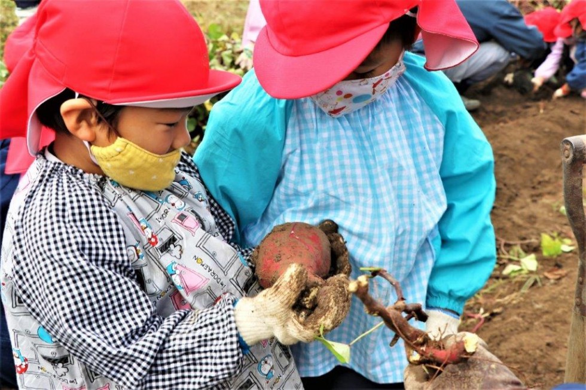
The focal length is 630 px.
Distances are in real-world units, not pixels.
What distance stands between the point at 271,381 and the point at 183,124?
764 mm

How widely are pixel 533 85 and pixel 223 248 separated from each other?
15.6 feet

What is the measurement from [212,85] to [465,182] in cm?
91

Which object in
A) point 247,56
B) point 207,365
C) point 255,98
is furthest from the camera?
point 247,56

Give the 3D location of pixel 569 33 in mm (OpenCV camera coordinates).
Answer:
(2438, -1426, 5543)

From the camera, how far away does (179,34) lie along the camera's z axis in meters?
1.46

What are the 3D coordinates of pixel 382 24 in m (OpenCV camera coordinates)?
(0.22, -0.42, 1.56)

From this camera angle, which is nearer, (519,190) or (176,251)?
(176,251)

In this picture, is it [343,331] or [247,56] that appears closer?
[343,331]

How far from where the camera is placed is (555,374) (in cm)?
293

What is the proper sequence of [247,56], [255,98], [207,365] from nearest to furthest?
[207,365]
[255,98]
[247,56]

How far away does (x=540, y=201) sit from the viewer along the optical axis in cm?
426

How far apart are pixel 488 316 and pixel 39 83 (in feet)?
8.93

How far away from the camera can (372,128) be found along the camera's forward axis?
1.86 meters

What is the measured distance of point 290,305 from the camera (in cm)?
144

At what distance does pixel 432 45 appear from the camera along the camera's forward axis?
1.80 meters

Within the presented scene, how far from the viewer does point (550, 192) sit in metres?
4.31

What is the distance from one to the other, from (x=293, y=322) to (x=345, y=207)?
1.76 ft

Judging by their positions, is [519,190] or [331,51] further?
[519,190]

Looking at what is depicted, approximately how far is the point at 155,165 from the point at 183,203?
0.19m

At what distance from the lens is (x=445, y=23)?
1631 millimetres

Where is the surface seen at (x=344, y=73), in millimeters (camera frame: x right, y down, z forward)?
(125, -297, 1537)

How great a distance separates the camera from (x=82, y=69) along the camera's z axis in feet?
4.65
